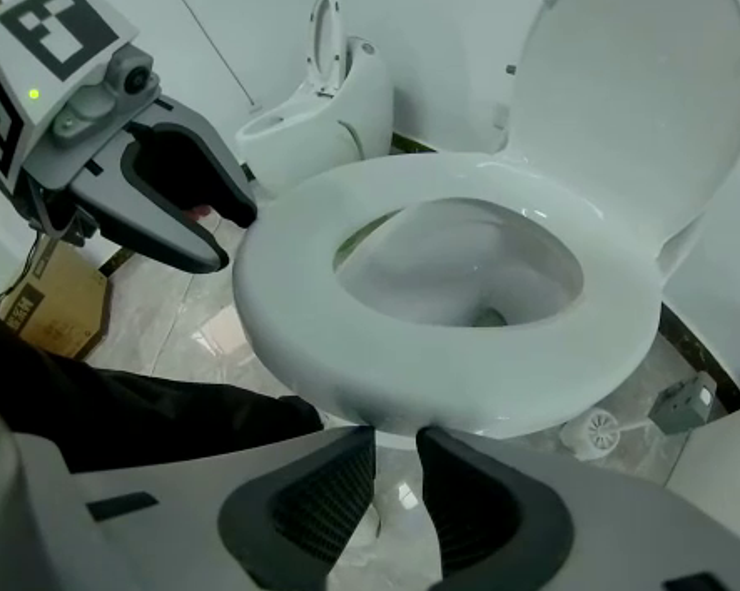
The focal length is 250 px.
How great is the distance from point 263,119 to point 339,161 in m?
0.426

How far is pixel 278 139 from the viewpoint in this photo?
80.7 cm

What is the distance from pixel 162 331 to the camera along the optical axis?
925 mm

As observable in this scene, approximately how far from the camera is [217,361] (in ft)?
2.614

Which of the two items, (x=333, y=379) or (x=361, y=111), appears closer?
(x=333, y=379)

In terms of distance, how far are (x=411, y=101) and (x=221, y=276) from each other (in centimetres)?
115.9

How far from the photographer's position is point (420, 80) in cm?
89.2

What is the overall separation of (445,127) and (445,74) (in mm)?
226

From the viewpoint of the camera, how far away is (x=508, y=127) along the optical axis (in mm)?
366

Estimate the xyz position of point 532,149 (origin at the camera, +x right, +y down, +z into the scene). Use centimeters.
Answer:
(26.9, -25.5, 35.0)

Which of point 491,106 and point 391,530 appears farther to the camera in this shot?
point 491,106

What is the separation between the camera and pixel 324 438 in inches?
3.51

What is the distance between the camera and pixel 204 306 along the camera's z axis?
37.30 inches

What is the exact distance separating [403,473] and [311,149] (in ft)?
3.475

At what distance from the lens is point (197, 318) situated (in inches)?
36.31

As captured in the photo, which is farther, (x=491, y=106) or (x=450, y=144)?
(x=450, y=144)

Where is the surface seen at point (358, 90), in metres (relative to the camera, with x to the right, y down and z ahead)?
(-0.058, -0.735, 0.782)
